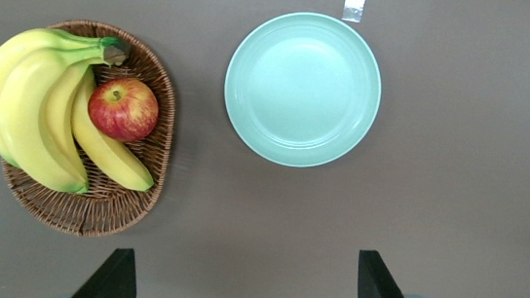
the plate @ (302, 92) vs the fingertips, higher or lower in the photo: Higher.
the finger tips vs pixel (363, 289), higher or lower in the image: Higher.
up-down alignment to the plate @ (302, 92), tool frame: 6.3 cm up.
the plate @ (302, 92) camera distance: 49.8 cm.
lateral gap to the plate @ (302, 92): 5.0 cm to the right.
